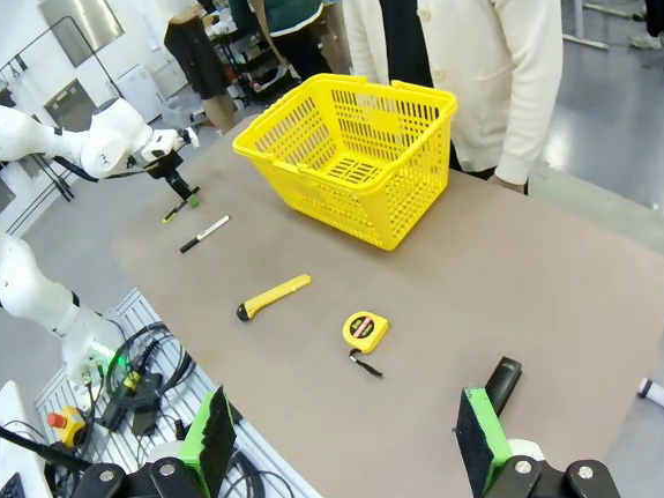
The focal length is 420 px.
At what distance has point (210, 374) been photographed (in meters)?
0.678

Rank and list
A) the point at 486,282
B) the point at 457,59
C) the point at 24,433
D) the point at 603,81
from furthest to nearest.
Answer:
the point at 603,81, the point at 24,433, the point at 457,59, the point at 486,282

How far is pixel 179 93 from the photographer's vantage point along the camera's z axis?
401.3 cm

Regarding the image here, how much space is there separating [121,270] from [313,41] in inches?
73.36

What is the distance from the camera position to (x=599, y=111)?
2079 millimetres

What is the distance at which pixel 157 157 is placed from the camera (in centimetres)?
88.7

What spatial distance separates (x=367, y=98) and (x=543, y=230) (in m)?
0.406

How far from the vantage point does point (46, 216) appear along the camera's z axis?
3.651 meters

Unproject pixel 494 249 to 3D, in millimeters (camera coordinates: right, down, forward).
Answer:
(267, -2, 654)

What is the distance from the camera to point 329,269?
29.17 inches

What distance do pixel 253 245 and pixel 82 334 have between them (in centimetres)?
49.9

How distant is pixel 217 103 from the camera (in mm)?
2711

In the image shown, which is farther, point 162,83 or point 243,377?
point 162,83

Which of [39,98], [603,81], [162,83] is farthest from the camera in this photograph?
[162,83]

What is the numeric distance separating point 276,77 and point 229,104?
681 mm

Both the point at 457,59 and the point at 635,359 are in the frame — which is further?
the point at 457,59

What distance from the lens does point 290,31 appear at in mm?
2038

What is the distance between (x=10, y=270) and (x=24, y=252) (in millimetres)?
58

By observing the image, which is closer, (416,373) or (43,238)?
(416,373)

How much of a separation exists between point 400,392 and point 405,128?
0.472 m

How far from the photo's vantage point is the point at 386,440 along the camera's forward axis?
51.8 centimetres

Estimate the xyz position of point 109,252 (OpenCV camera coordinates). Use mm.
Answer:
(-1597, 12, 2723)

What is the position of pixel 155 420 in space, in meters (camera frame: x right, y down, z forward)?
(-0.391, 0.372, 0.815)
